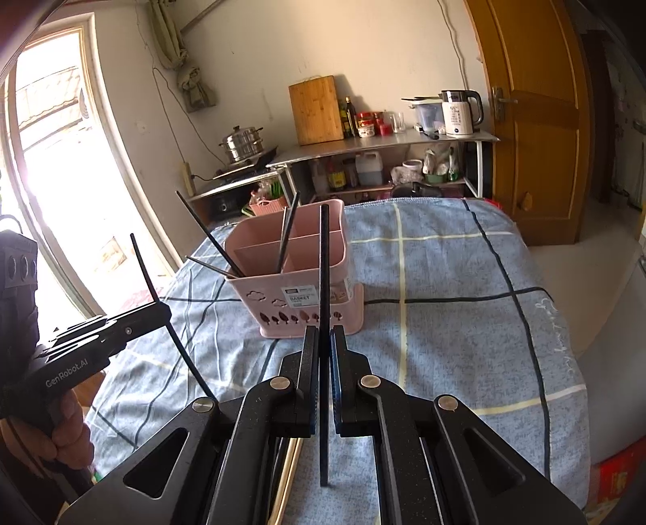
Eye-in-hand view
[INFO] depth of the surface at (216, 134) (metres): 1.61
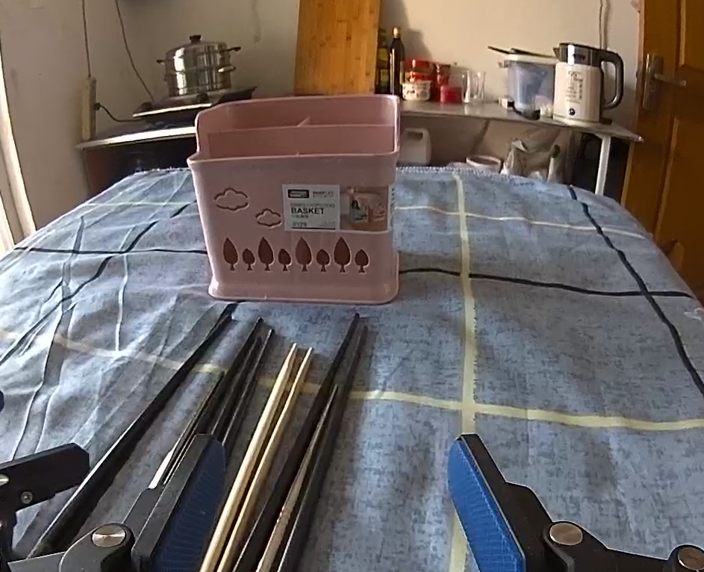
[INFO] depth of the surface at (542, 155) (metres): 1.48
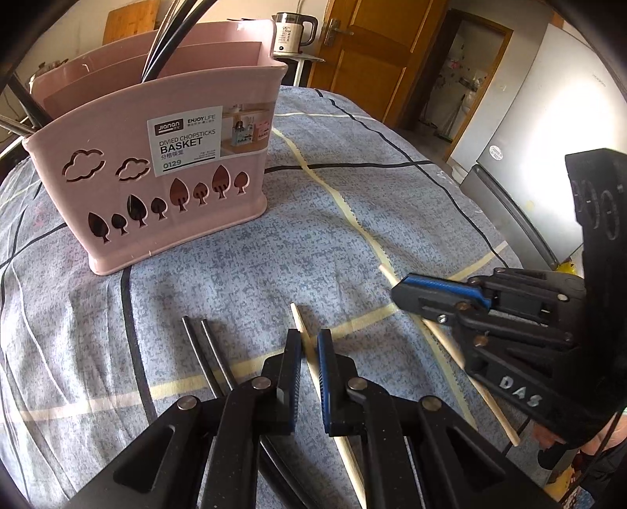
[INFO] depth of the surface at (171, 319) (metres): 0.12
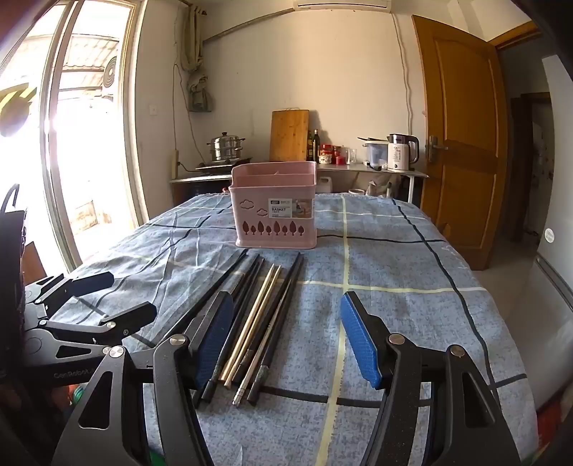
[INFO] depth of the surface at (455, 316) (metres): 0.19
